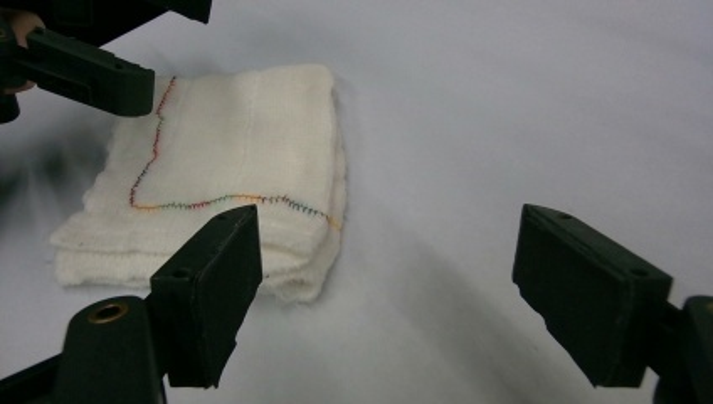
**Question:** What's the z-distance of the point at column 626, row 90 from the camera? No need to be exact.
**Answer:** 182 millimeters

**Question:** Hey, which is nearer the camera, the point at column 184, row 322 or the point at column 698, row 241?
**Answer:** the point at column 184, row 322

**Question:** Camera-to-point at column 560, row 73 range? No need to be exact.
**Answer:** 197 millimeters

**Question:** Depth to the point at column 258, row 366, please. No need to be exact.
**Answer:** 144 millimeters

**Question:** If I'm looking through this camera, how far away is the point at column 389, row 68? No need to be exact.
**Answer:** 229 millimeters

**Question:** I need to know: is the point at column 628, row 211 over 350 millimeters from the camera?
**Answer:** no

